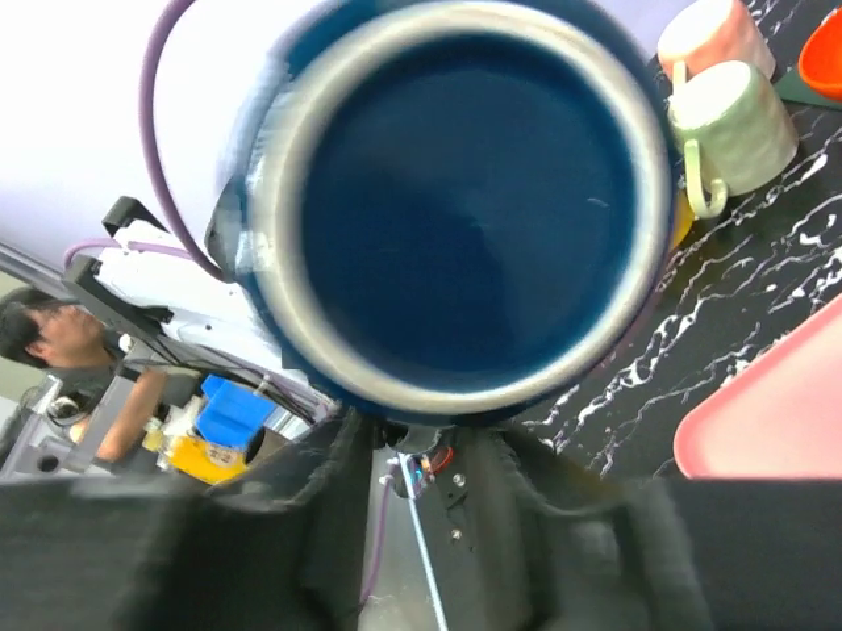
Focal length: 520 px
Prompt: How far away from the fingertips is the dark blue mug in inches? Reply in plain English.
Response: Straight-line range from the fingertips to the dark blue mug: 3.0 inches.

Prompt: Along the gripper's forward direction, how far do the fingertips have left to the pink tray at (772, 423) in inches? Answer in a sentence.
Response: The gripper's remaining advance to be level with the pink tray is 3.6 inches.

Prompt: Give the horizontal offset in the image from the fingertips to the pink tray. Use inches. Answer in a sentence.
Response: Relative to the jaws, the side-to-side position of the pink tray is 9.6 inches right.

